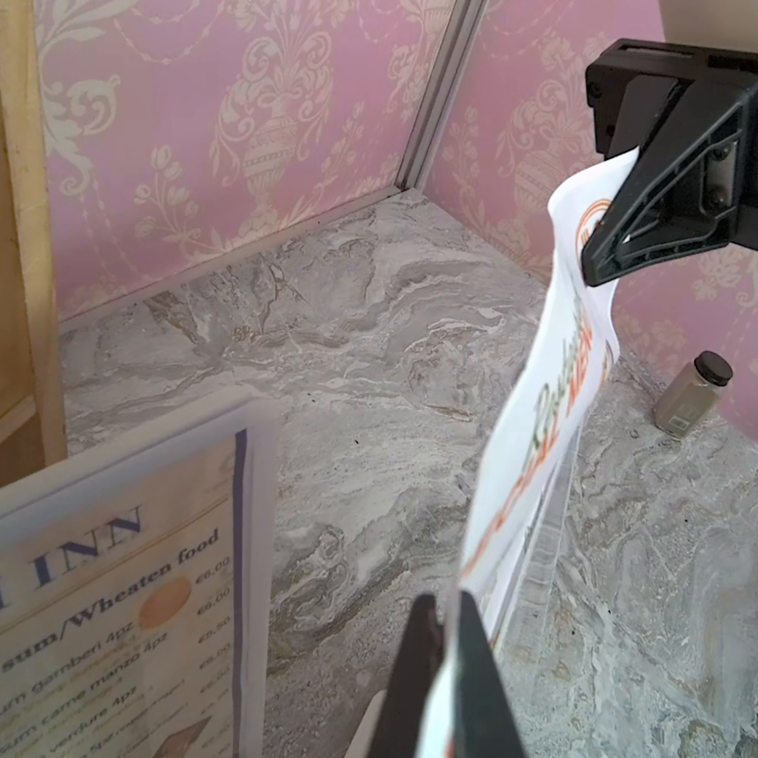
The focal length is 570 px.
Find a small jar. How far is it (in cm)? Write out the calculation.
Position in the image: (698, 385)
Edge pixels: (658, 428), (726, 360)
Apparent size = √((726 - 658)² + (428 - 360)²) = 96 px
Real size ≈ 11.6 cm
Distance = focal length · real size / apparent size = 570 · 11.6 / 96 = 68.9 cm
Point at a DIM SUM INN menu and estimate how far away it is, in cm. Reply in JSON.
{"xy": [34, 666], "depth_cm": 16.9}
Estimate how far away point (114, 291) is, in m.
0.593
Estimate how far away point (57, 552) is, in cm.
15.8
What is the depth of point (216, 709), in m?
0.260
